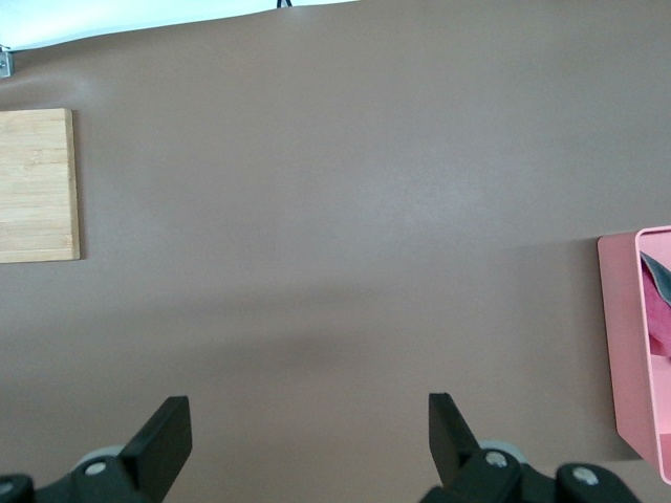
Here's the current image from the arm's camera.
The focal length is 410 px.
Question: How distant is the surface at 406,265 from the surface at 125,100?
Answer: roughly 0.512 m

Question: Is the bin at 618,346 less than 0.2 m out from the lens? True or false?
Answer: false

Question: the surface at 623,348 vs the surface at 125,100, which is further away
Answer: the surface at 125,100

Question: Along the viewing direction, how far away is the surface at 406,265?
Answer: roughly 0.614 m

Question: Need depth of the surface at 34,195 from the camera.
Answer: roughly 0.623 m

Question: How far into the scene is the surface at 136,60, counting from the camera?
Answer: roughly 0.633 m

